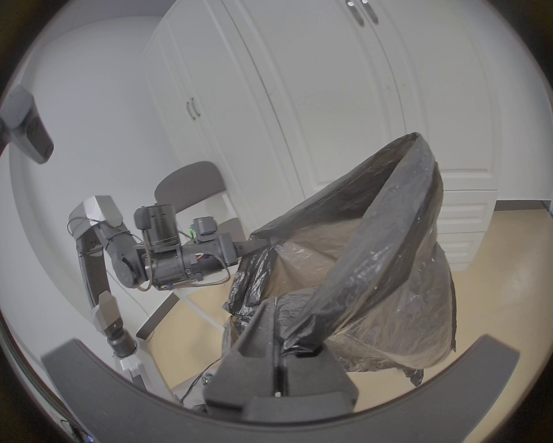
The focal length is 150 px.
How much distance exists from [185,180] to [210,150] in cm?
20.0

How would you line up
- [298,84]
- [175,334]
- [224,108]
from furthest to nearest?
[175,334] > [224,108] > [298,84]

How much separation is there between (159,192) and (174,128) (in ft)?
1.380

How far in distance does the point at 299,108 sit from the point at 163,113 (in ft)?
2.969

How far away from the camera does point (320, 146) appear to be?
46.9cm

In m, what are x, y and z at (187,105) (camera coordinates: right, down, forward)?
(-0.453, -0.597, 0.572)

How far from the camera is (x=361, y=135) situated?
386mm

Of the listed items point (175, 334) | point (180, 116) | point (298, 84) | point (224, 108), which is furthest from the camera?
point (175, 334)

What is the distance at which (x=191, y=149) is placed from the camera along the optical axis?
758 mm

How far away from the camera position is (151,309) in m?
0.860

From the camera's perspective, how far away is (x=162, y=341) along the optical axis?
693mm

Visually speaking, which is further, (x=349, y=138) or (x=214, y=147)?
(x=214, y=147)

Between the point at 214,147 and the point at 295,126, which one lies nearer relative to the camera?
the point at 295,126

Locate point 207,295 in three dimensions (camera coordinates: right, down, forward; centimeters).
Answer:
(-50.0, 53.6, 96.5)

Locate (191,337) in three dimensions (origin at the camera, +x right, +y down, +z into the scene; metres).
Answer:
(-0.523, 0.704, 0.697)

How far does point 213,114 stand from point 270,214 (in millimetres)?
562

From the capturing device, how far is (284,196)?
66.7cm

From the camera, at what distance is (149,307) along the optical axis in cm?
85.0

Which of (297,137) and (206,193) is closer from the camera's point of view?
(297,137)

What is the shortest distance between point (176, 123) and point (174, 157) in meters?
0.264

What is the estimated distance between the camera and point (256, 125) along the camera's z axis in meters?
0.519

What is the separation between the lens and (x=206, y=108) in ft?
1.816

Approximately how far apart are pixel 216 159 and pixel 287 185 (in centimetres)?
41.4
